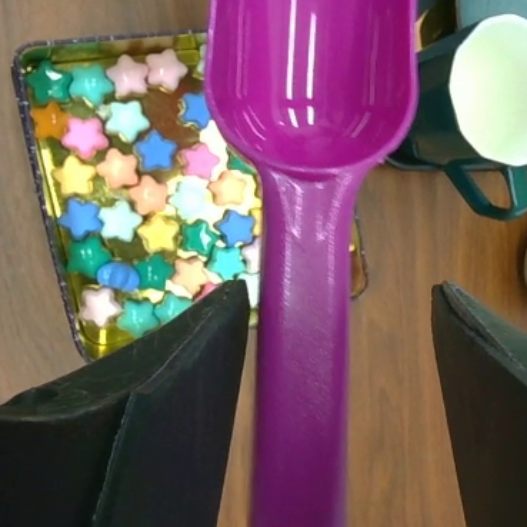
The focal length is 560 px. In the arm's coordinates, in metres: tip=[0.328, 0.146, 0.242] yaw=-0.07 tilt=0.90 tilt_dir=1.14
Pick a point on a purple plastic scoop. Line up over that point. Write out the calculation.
Purple plastic scoop: at (310, 76)
Where the gripper would land: (337, 292)
Gap right in the picture ~ 0.000 m
Gap up in the picture ~ 0.060 m
Picture right, in the arm's axes = (cos(yaw), sin(yaw)) = (cos(-0.07), sin(-0.07)) = (0.998, -0.070)
Picture up, in the arm's axes = (-sin(yaw), cos(yaw)) = (0.070, 0.998)
Move = gap right * picture right + gap up * picture up = 0.000 * (0.998, -0.070) + 0.060 * (0.070, 0.998) = (0.004, 0.060) m
Target = tip + move = (0.328, 0.146) + (0.004, 0.060) = (0.332, 0.206) m
Distance to move = sqrt(0.004**2 + 0.060**2) = 0.060 m
Lined up before the move (within 0.02 m)? 0.060 >= 0.02, so no
